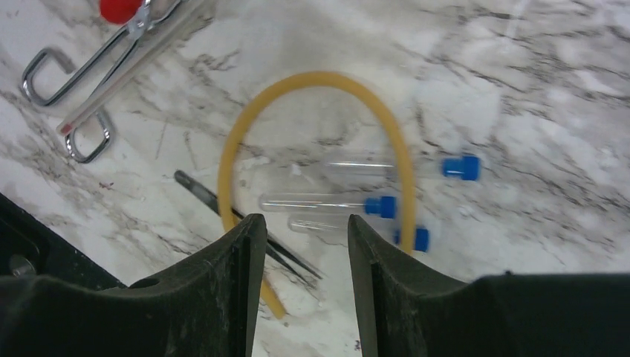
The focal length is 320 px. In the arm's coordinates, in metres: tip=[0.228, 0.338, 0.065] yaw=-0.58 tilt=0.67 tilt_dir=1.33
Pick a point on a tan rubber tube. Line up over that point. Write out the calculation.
Tan rubber tube: pixel (300, 81)
Spot straight below the gripper: (330, 191)
Offset right in the picture ≈ -0.016 m
Offset up in the picture ≈ 0.064 m
Picture right, in the arm's axes = (cos(yaw), sin(yaw)) = (cos(-0.58), sin(-0.58)) = (0.836, -0.548)
Picture up, in the arm's axes = (-sin(yaw), cos(yaw)) = (0.548, 0.836)
Move = offset right × picture right + offset up × picture up = -0.016 × (0.836, -0.548) + 0.064 × (0.548, 0.836) = (0.022, 0.062) m
Target = tip + move = (0.228, 0.338) + (0.022, 0.062) = (0.250, 0.400) m
Length of the move = √(0.022² + 0.062²) = 0.066 m
Lined up before the move (within 0.02 m)? 0.066 ≥ 0.02, so no
